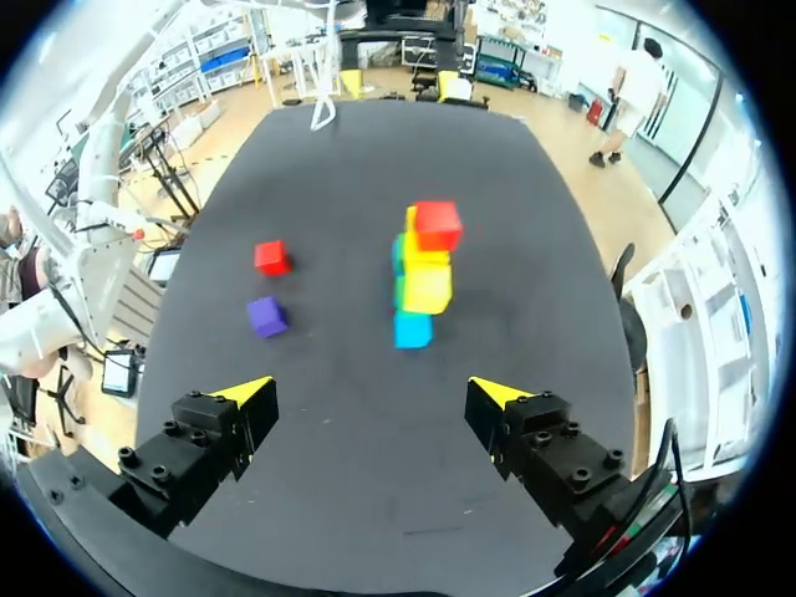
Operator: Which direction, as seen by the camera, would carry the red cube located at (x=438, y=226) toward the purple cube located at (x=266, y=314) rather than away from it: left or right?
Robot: left
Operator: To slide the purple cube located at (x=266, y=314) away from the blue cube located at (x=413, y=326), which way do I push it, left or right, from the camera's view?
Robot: left
